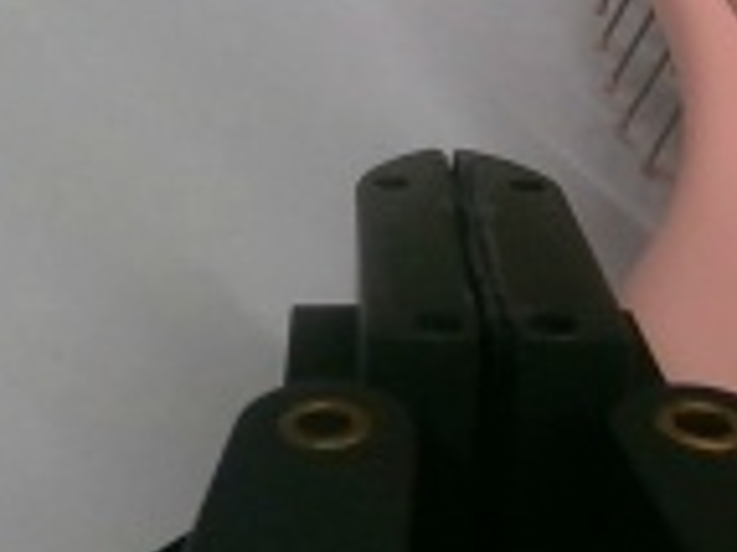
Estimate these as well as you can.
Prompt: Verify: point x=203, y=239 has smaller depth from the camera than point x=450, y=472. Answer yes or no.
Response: no

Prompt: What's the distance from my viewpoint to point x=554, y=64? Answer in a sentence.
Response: The distance between the lens and point x=554, y=64 is 0.147 m.

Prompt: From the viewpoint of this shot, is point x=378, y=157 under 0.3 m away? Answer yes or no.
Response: yes

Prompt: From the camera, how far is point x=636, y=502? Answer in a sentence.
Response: The estimated depth of point x=636, y=502 from the camera is 0.070 m.

